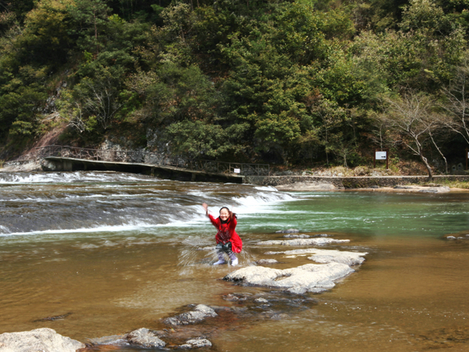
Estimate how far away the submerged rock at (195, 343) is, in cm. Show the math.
Opposite edges: (178, 346), (212, 343)
Actual size ≈ 32.5 cm
Apparent size = √((212 − 178)² + (346 − 343)²) = 34 px
Focal length ≈ 470 px
Distance from the camera = focal length × actual size ÷ apparent size = 470 × 32.5 ÷ 34 = 449.3 cm
